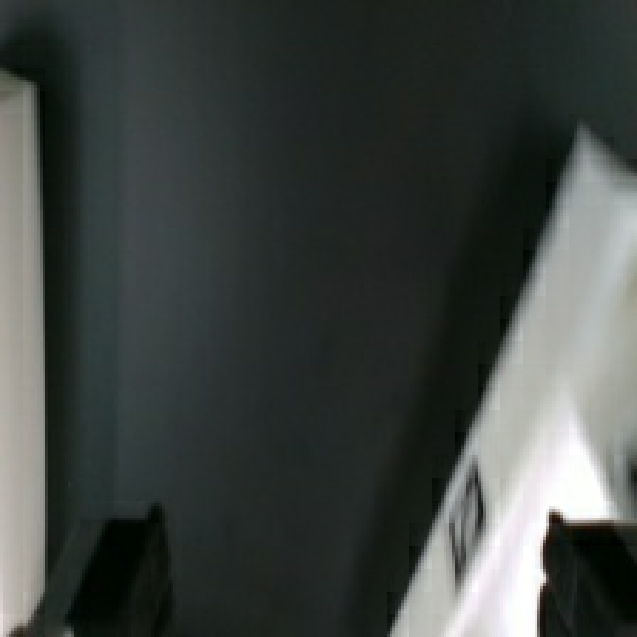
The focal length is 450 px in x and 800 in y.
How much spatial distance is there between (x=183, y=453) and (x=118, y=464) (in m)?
0.032

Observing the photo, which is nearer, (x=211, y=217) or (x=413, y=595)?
(x=211, y=217)

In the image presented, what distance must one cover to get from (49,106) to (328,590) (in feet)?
0.541

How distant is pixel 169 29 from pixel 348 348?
9.4 cm

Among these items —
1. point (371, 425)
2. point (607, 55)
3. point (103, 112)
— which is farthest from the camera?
point (371, 425)

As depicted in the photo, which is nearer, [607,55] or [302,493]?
[607,55]

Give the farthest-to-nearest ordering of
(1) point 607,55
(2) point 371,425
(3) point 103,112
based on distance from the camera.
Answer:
(2) point 371,425 → (3) point 103,112 → (1) point 607,55

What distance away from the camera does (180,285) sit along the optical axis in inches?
7.22

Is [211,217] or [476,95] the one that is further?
[211,217]

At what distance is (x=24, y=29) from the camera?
16.4 cm

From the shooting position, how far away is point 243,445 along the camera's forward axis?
0.199 metres

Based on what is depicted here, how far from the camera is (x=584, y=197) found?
0.489ft

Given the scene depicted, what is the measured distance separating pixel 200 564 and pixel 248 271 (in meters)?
0.093

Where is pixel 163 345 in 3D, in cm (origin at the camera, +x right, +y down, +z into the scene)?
(-6.8, 0.8, 19.1)

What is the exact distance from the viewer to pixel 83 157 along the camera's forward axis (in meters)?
0.174

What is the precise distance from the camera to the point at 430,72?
6.06 inches

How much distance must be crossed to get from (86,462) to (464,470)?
6.70 inches

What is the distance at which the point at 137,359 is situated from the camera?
194 millimetres

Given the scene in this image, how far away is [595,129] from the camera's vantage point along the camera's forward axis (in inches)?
6.03

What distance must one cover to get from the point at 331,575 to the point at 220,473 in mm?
59

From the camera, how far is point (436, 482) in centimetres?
19.4

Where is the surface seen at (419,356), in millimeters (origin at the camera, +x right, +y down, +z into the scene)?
(39, 10, 180)

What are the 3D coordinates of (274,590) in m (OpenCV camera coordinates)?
(-0.024, 0.076, 0.218)
